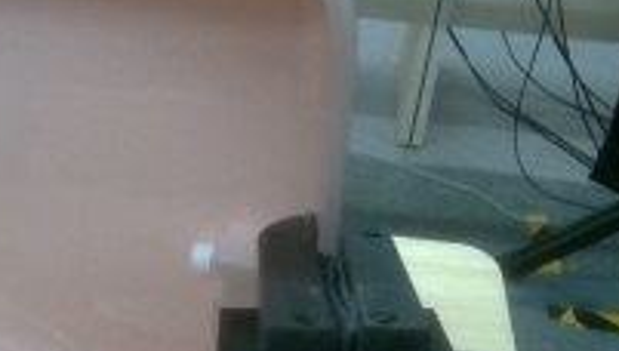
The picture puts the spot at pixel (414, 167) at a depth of 1608 millimetres.
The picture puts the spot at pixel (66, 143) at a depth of 162 millimetres.
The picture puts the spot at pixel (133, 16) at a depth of 144 millimetres.
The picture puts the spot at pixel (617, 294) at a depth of 1312 millimetres.
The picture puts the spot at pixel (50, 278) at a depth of 169 millimetres.
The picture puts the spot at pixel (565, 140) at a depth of 1725 millimetres.
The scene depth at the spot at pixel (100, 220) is 165 millimetres.
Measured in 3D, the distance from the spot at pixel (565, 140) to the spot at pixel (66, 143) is 1710 millimetres.
